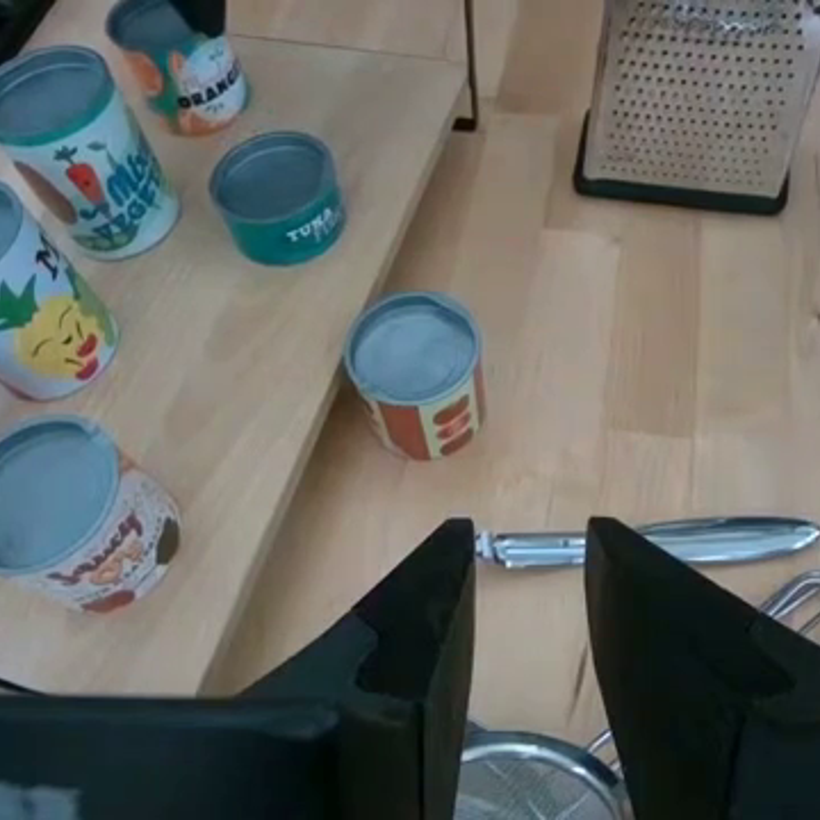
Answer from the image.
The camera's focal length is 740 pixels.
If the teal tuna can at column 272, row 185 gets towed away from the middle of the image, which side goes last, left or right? Right.
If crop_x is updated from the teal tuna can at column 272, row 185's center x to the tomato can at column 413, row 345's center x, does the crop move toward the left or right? Right.
